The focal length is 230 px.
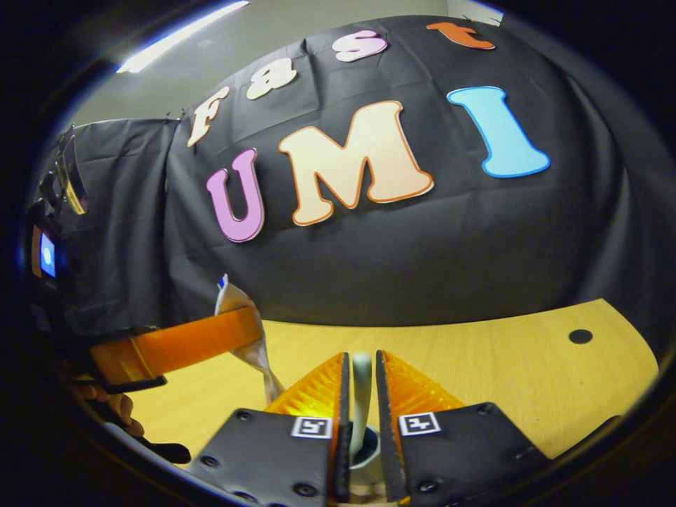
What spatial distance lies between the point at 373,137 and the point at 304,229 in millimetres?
321

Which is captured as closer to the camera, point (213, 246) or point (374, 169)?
point (374, 169)

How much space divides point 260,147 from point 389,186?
448 mm

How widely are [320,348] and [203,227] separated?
702 millimetres

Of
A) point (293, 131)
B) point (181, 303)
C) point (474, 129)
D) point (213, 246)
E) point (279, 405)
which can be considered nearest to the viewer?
point (279, 405)

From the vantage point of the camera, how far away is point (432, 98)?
39.0cm

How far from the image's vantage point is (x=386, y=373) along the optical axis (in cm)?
10.9

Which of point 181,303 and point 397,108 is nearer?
point 397,108

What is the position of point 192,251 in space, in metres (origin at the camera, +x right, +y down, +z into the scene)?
(-0.652, -0.017, 0.857)

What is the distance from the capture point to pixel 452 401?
0.071 metres

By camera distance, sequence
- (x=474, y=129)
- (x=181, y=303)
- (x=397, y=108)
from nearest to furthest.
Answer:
(x=474, y=129) → (x=397, y=108) → (x=181, y=303)

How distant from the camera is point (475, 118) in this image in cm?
34.7

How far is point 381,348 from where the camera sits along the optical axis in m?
0.408

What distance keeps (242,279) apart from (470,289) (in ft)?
2.290

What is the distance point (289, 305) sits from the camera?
0.666 meters

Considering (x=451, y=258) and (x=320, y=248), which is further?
(x=320, y=248)

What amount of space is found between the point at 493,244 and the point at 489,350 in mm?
243

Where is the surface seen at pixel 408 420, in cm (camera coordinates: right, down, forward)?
(2.4, 7.1, 5.9)

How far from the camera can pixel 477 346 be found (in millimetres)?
312

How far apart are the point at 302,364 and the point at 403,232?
38.7 cm

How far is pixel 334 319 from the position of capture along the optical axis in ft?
1.967

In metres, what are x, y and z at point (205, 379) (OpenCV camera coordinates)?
(-0.306, 0.311, 0.364)

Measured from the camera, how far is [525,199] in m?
0.335
